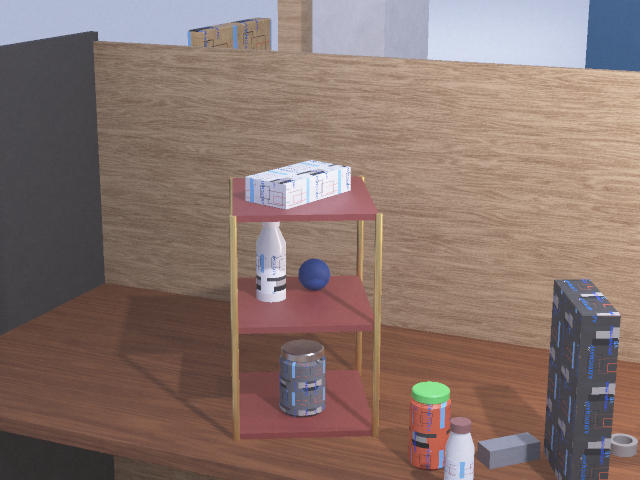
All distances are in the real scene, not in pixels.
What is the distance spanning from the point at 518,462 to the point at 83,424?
0.73 meters

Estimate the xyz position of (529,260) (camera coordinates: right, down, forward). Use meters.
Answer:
(0.413, 0.040, 2.307)

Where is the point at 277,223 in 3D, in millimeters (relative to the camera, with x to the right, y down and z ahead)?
(-72, -28, 1984)

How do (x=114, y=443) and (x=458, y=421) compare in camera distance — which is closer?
(x=458, y=421)

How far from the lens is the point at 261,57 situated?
7.971ft

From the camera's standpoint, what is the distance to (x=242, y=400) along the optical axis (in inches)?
81.31

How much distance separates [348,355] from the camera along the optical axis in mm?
2302

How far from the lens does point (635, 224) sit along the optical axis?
2204mm

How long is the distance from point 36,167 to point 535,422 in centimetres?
115.8

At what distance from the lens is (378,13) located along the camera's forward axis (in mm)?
4104

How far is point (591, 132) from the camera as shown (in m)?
2.19

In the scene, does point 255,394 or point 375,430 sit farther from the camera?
point 255,394

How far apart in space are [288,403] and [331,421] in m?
0.08

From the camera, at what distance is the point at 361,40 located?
4.16 meters

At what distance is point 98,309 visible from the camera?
2.56 m

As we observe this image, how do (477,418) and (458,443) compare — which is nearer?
(458,443)

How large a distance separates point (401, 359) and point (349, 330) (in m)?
0.41
